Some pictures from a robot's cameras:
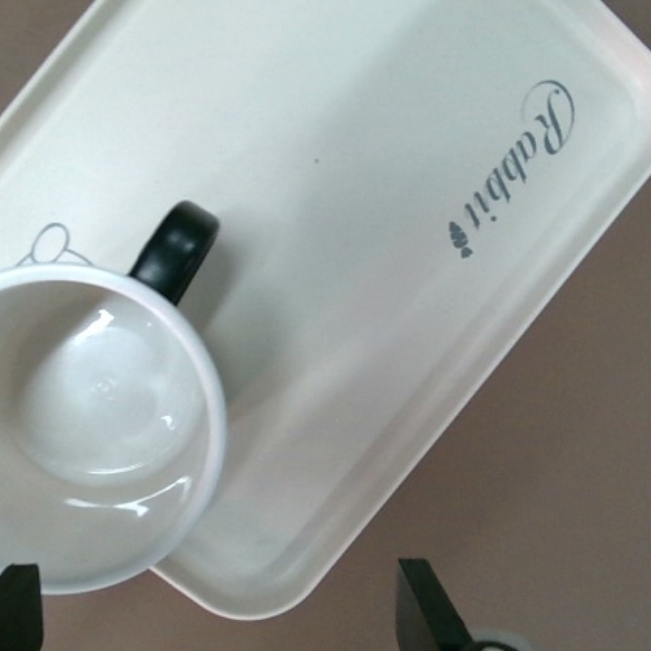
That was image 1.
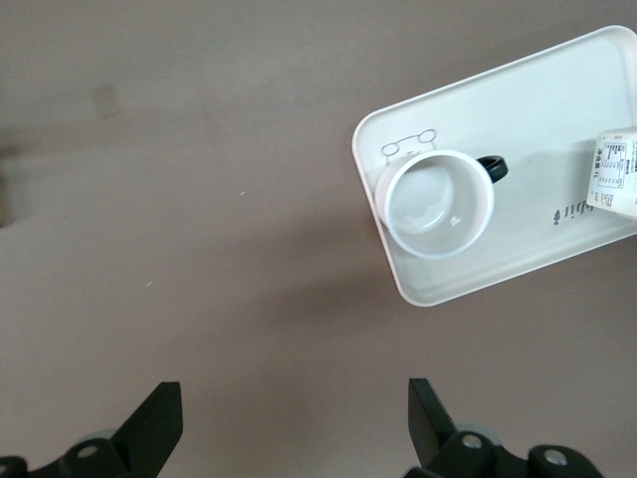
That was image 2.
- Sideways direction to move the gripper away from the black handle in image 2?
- left
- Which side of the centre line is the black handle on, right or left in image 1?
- left
